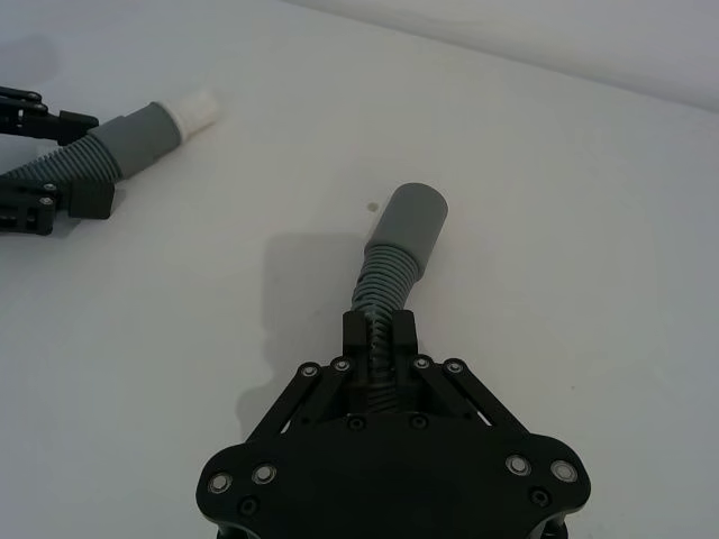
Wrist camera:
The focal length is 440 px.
Tell me the distance from the viewpoint to the spot at [188, 478].
A: 167 mm
B: 263 mm
A: 167 mm

What's the camera depth reading for the spot at [263, 359]?
A: 61 mm
B: 108 mm
C: 191 mm
C: 191 mm

What distance separates the spot at [570, 81] from the camera?
A: 300 mm
B: 77 mm
C: 592 mm
D: 152 mm
A: 300 mm

If I'm looking through this camera, how far away is the spot at [134, 140]?
A: 139 mm
B: 225 mm
B: 225 mm

